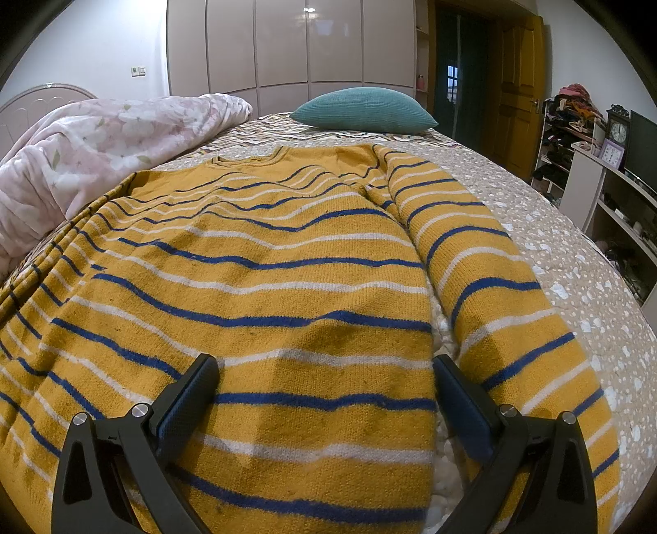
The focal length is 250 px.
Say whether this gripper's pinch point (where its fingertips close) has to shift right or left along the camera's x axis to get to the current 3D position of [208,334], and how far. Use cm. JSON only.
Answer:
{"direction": "left", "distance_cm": 5.8}

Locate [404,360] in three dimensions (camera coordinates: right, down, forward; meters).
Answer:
(0.033, 0.033, 0.097)

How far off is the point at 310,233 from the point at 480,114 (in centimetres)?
259.7

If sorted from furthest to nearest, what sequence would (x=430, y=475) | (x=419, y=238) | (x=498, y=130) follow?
(x=498, y=130), (x=419, y=238), (x=430, y=475)

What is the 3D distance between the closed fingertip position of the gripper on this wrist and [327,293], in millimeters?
31

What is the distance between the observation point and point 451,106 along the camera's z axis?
1672 millimetres

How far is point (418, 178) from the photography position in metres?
0.193

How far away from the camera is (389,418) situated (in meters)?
0.081

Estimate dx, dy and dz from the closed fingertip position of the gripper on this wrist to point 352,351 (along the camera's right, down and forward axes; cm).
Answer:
(1.0, -0.7, -2.9)

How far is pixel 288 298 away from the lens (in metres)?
0.121

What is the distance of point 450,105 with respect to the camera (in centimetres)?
166.6

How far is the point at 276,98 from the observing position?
1.270 metres

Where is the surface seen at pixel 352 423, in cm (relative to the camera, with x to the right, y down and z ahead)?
(1.0, 5.2, 8.0)

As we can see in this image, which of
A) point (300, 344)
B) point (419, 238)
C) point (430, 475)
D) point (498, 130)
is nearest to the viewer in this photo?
point (430, 475)

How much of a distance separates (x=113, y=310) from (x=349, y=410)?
132 millimetres

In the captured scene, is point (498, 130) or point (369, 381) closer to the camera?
point (369, 381)

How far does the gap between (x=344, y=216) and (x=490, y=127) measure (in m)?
2.542

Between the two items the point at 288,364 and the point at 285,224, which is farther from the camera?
the point at 285,224

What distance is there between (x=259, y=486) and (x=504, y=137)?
8.467ft

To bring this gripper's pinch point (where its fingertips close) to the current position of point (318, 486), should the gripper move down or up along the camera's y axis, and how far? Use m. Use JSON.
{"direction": "down", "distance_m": 0.034}

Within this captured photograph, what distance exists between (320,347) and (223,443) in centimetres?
5.7

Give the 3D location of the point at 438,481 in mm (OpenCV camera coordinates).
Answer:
(44, 78, 67)

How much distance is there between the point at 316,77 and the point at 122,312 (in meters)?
1.736

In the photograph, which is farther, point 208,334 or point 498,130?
point 498,130

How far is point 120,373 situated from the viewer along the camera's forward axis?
3.43 inches

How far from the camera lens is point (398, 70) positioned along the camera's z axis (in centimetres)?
127.6

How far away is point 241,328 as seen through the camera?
114 millimetres
